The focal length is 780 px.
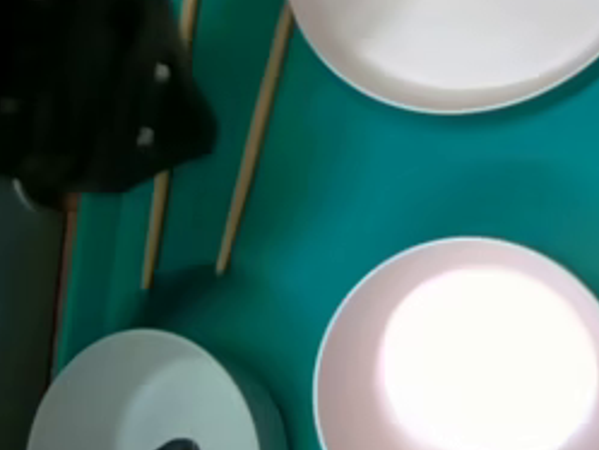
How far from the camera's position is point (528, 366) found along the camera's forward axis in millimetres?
316

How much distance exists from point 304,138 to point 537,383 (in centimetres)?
16.4

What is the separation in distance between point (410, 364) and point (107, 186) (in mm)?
159

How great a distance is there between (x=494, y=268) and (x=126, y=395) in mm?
192

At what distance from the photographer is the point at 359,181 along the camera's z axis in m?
0.375

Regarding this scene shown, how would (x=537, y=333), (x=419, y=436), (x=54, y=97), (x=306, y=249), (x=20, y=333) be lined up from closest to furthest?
1. (x=54, y=97)
2. (x=537, y=333)
3. (x=419, y=436)
4. (x=306, y=249)
5. (x=20, y=333)

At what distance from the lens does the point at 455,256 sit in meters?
0.322

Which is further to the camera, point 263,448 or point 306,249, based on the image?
point 306,249

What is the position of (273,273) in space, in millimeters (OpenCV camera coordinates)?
(-11, 23, 391)

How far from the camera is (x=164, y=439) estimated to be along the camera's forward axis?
40.2 cm

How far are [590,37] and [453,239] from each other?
0.357 feet

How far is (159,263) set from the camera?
0.421 m

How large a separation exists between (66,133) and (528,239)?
19.6 centimetres

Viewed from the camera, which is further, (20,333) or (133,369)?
(20,333)

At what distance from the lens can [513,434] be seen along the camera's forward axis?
1.035ft

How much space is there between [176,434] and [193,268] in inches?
3.17

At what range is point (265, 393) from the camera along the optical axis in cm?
38.1

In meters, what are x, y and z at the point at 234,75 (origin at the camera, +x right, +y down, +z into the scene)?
(-0.031, -0.077, 0.416)

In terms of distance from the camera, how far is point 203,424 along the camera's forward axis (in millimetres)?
391

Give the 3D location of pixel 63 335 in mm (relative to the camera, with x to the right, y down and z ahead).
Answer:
(-116, 56, 428)

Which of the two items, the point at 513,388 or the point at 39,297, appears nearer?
the point at 513,388

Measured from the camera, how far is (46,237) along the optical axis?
0.447 m

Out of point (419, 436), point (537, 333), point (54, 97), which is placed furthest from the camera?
point (419, 436)
